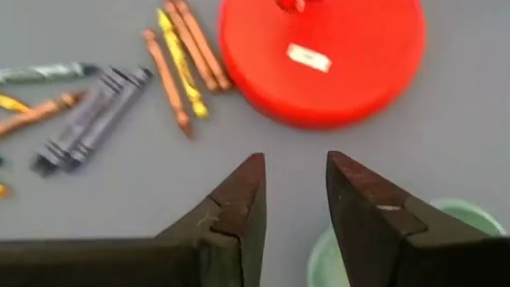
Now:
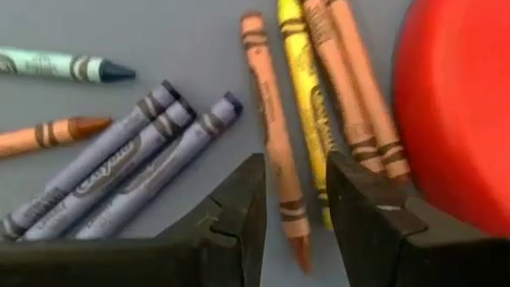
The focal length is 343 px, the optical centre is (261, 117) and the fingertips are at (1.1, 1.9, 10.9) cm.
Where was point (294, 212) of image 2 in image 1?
[178, 111]
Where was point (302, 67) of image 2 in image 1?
[173, 48]
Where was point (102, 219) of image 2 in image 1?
[94, 133]
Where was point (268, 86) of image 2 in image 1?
[160, 60]
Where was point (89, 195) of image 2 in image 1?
[85, 123]
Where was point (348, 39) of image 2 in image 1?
[194, 32]
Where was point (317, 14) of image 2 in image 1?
[178, 22]
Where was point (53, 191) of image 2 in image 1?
[68, 125]
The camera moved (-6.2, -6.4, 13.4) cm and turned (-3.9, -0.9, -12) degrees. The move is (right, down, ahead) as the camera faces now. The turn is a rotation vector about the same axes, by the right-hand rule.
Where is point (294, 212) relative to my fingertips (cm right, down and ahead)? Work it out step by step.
In image 1: (178, 111)
Lens distortion: small
Corrected for the turn = (178, 111) rotated by (3.9, 0.9, 12) degrees = (189, 71)
Disparity in y = 71 - 212 = -141 px
Pixels from centre = 71 - 117 = -46 px
Depth = (focal length × move down - pixels from centre × move ahead) / disparity = (343 × (-6.4) - (-46) × 13.4) / (-141) = (-2195.2 - (-616.4)) / (-141) = -1578.8 / (-141) = 11.2 cm
Right of the camera = (x - centre x) × depth / focal length = (294 - 261) × 11.2 / 343 = 1.1 cm
Down from the camera = (y - centre y) × depth / focal length = (212 - 117) × 11.2 / 343 = 3.1 cm
Offset = (right, down, depth) - fingertips = (1.1, 3.1, 11.2) - (1.1, 1.9, 10.9) = (0.0, 1.2, 0.3) cm
Between the fingers? maybe
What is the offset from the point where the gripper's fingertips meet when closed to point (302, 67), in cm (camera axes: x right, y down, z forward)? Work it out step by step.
In image 1: (173, 48)
Lens distortion: small
Corrected for the turn = (173, 48) rotated by (3.9, 0.9, 12) degrees = (196, 7)
Disparity in x = 196 - 302 = -106 px
Pixels from centre = 196 - 261 = -65 px
Depth = (focal length × move right - pixels from centre × move ahead) / disparity = (343 × (-6.2) - (-65) × 13.4) / (-106) = (-2126.6 - (-871)) / (-106) = -1255.6 / (-106) = 11.8 cm
Right of the camera = (x - centre x) × depth / focal length = (302 - 261) × 11.8 / 343 = 1.4 cm
Down from the camera = (y - centre y) × depth / focal length = (67 - 117) × 11.8 / 343 = -1.7 cm
Offset = (right, down, depth) - fingertips = (1.4, -1.7, 11.8) - (1.1, 1.9, 10.9) = (0.3, -3.6, 0.9) cm
Between the fingers? no
